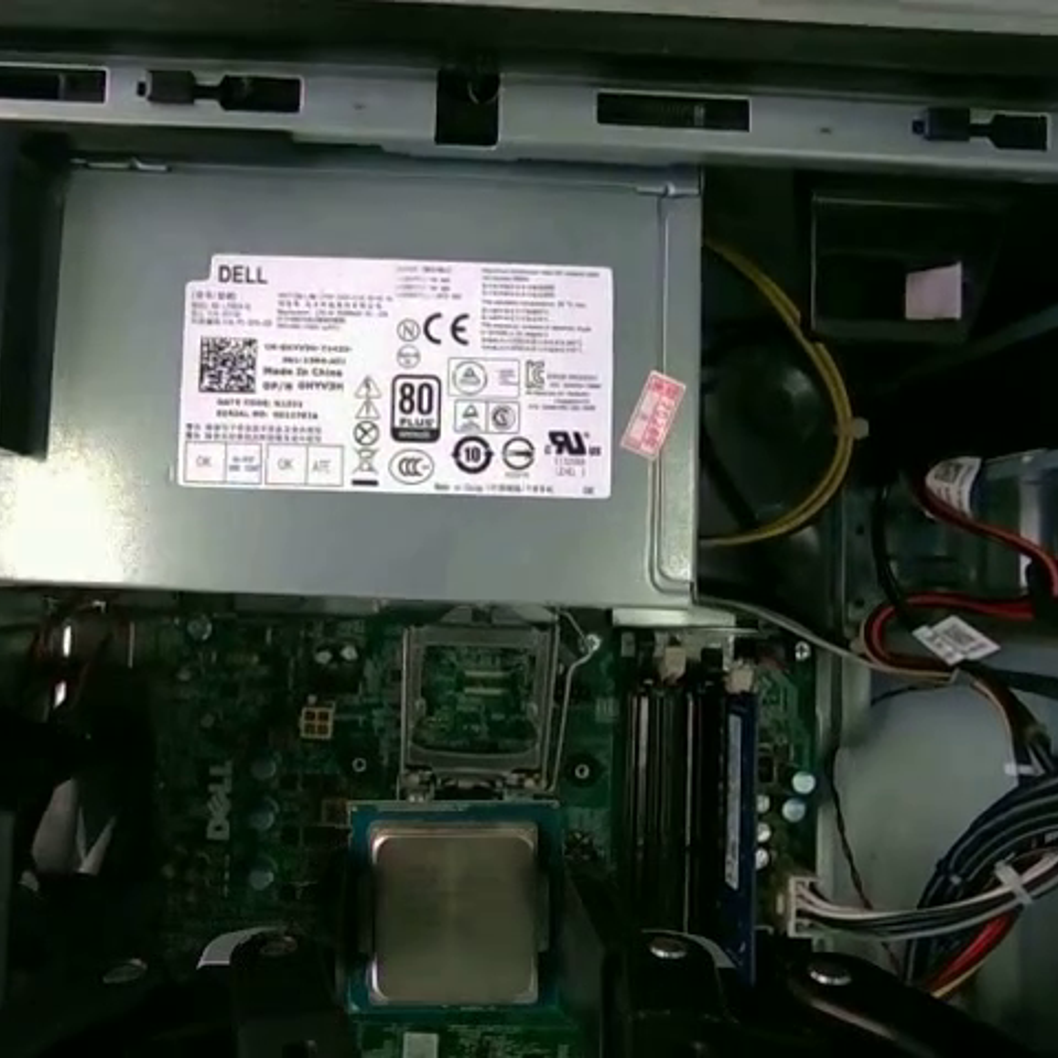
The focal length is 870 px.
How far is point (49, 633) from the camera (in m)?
0.25
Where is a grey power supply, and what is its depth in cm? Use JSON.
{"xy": [364, 375], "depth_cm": 15.7}
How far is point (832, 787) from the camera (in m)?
0.30
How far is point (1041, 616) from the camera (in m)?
0.22
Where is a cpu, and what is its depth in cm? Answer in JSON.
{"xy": [455, 909], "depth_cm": 15.2}
